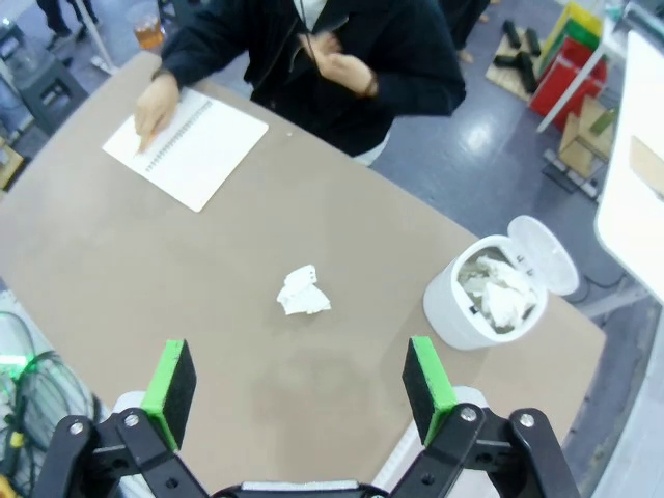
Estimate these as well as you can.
Q1. Which is farther out, pixel x=217, y=65 or pixel x=156, y=28?
A) pixel x=217, y=65 B) pixel x=156, y=28
A1. B

Q2. Report the depth value at pixel x=471, y=255.
A) 117.2 cm B) 74.8 cm C) 47.7 cm D) 30.5 cm
A2. C

Q3. Estimate how far from the lens pixel x=621, y=466 is.
A) 217.4 cm B) 112.0 cm
A3. B

Q4. Is pixel x=438, y=58 nearer to the camera than pixel x=603, y=357, or the other way round?
A) pixel x=438, y=58 B) pixel x=603, y=357
A4. A

Q5. What's the depth to pixel x=183, y=70?
A) 63.5 cm B) 33.9 cm C) 119.0 cm D) 18.1 cm
A5. A

Q6. What distance is there between pixel x=471, y=255 and pixel x=438, y=58?
A) 37.7 cm B) 67.9 cm C) 20.9 cm D) 122.4 cm
A6. A

